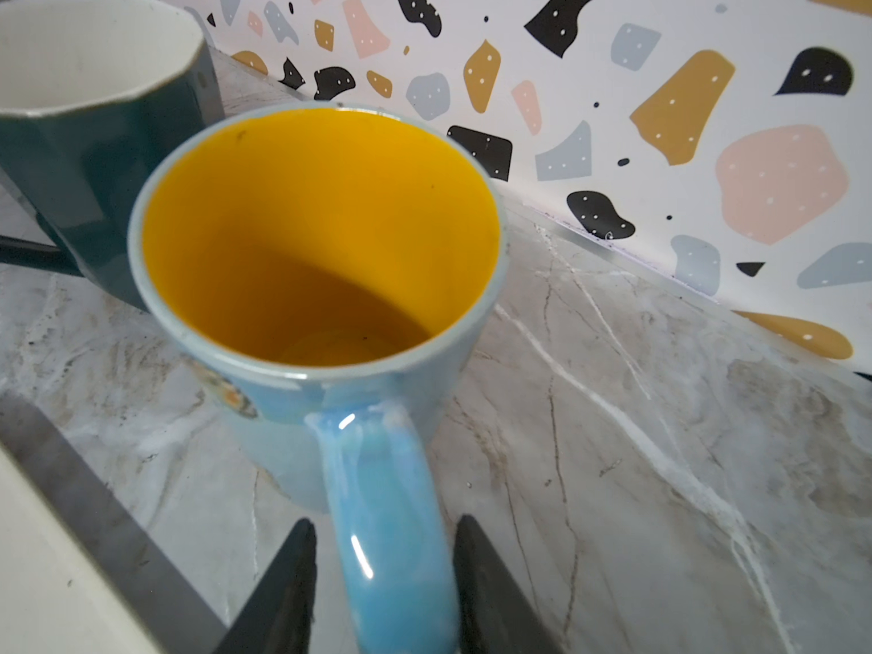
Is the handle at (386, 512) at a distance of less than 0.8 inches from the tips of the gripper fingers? No
